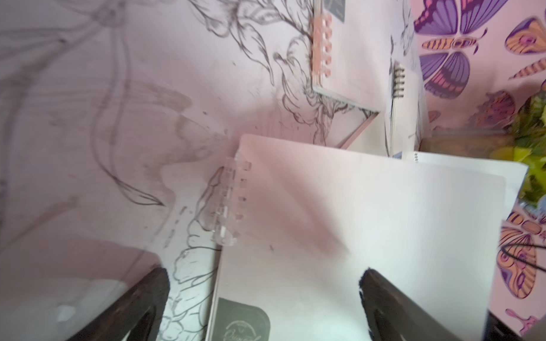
Prompt: Let me know the depth of the surface at (158, 81).
Response: 8.6 cm

Prompt: Let me know the depth of the surface at (232, 11).
Response: 11.0 cm

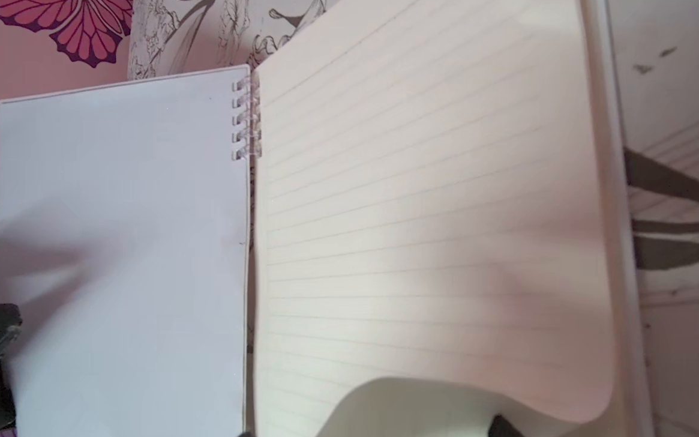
Prompt: Let me know the depth of the surface at (6, 19).
Response: 55.8 cm

Prompt: Let me know the depth of the surface at (656, 246).
Response: 8.7 cm

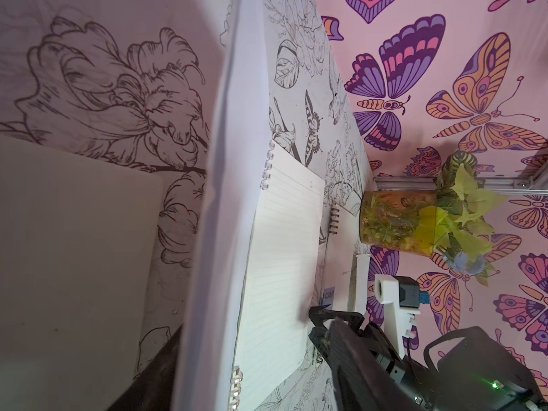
Prompt: Let me know the depth of the surface at (54, 177).
Response: 9.8 cm

Prompt: Let me know the depth of the surface at (166, 108).
Response: 14.0 cm

